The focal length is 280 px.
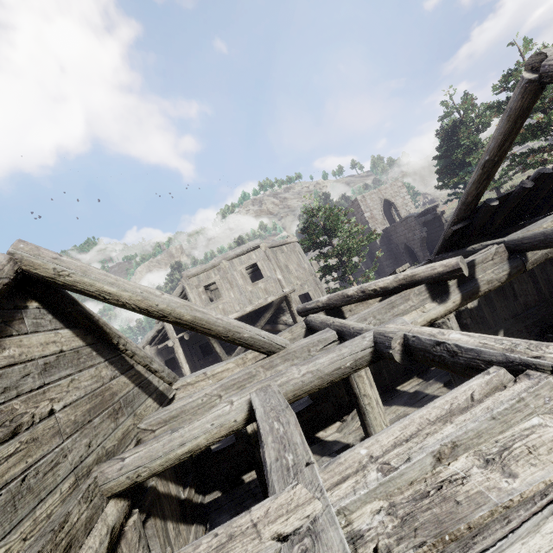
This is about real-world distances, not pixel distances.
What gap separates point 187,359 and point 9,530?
652 inches

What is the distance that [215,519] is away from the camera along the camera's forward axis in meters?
6.55

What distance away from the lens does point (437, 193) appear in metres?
72.4

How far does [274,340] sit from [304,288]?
37.7ft

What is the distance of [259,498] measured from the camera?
6504 millimetres

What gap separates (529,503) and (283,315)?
15.2 metres

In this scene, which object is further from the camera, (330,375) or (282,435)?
(330,375)

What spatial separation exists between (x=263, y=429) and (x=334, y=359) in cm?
155

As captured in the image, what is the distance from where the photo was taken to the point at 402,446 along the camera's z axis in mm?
1798

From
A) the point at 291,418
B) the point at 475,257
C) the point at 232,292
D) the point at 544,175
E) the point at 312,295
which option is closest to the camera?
the point at 291,418

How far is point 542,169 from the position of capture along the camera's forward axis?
709 cm

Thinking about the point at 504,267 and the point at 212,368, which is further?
the point at 212,368

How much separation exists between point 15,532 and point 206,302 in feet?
38.5

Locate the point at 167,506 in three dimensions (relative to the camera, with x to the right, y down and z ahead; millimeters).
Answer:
(-2094, 4411, 5297)

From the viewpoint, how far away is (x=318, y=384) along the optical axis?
12.8ft

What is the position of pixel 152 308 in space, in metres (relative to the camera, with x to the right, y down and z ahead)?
(-1.98, 0.50, 4.42)

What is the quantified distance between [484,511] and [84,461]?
168 inches

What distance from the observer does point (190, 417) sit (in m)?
5.10

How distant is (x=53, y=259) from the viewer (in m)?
3.78

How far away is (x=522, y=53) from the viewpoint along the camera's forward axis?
529 inches

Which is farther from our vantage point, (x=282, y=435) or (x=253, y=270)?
(x=253, y=270)

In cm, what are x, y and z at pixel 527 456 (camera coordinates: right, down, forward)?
(137, 98, 150)

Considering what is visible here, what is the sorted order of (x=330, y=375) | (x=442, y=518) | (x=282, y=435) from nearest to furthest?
(x=442, y=518) → (x=282, y=435) → (x=330, y=375)
